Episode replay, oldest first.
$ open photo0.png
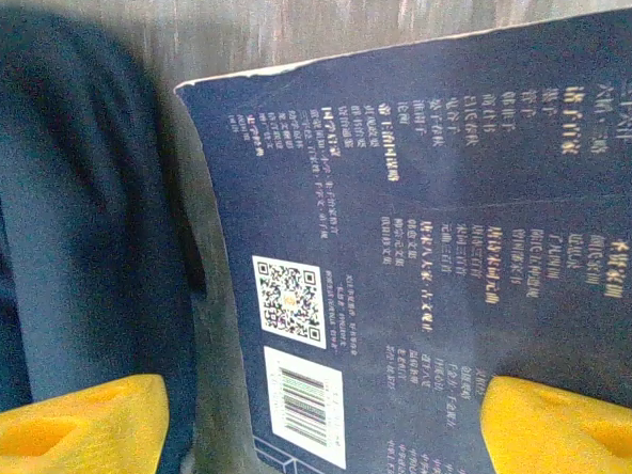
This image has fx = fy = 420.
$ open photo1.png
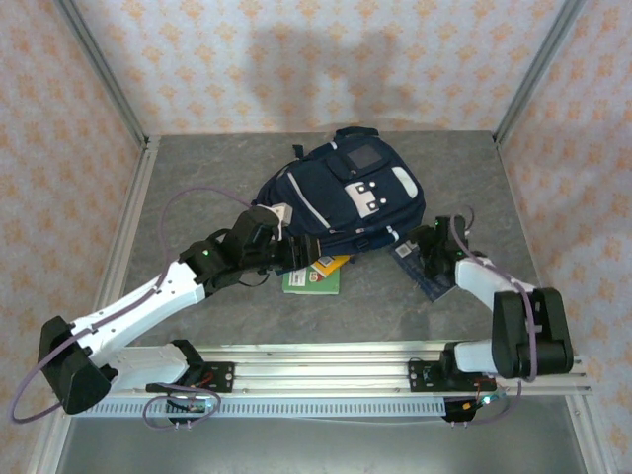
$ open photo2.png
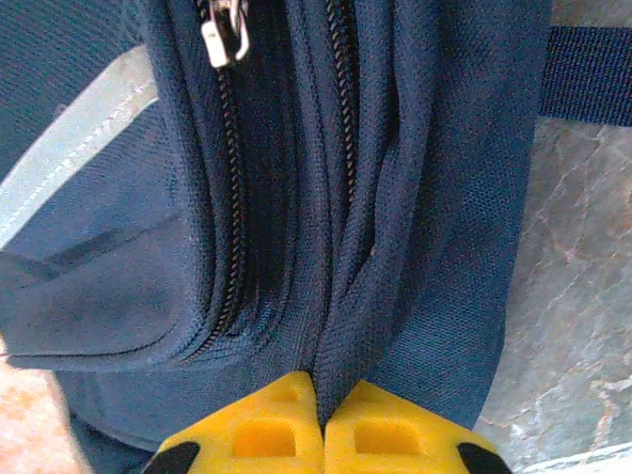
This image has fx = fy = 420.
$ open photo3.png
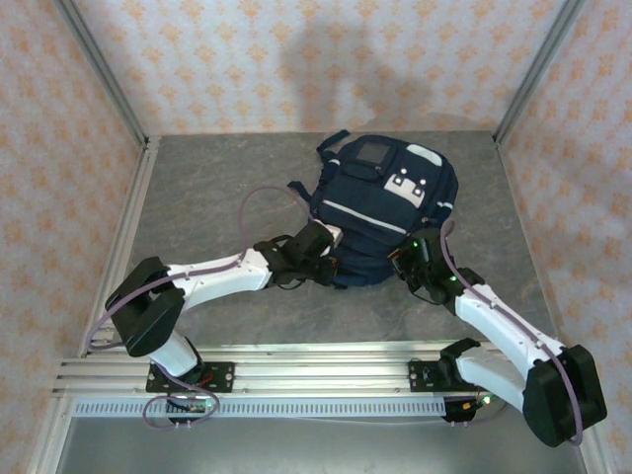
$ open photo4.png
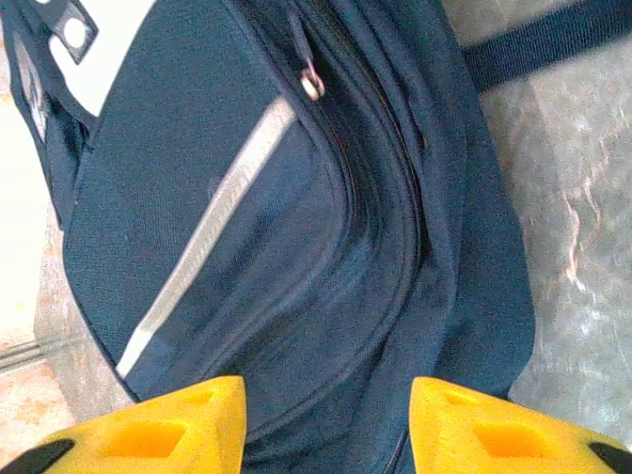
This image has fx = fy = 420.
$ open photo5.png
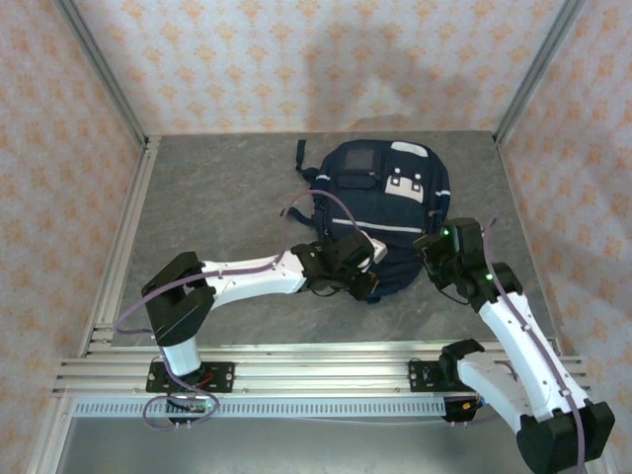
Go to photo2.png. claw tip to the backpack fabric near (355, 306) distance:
26mm
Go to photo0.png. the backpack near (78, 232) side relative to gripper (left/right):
left
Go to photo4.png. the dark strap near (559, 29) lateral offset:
101mm to the right
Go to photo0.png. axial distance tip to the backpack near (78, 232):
39mm
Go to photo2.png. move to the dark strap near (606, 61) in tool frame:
72mm to the right; 67mm up; 48mm forward
